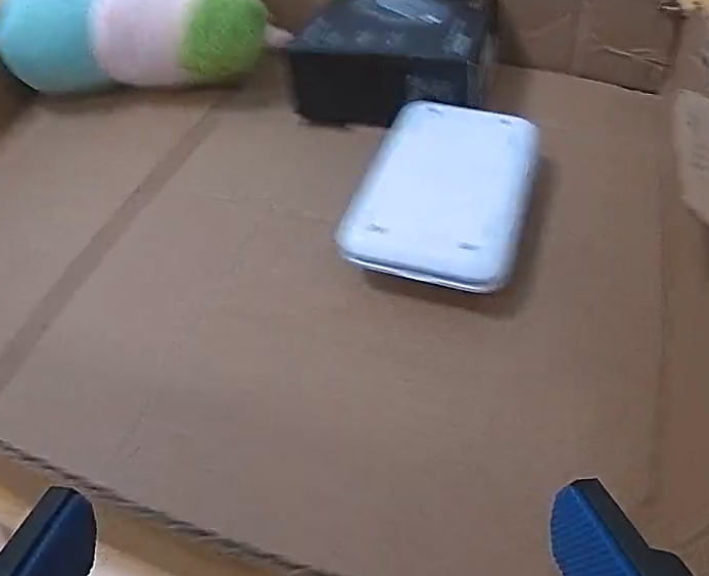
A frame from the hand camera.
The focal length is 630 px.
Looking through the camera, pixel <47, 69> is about 0.360 m away.
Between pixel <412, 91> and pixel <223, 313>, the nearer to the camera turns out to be pixel <223, 313>.
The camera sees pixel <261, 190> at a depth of 0.312 m.
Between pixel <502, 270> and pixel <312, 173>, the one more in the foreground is pixel <502, 270>.
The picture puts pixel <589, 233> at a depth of 0.279 m.
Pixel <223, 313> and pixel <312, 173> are 0.095 m apart.
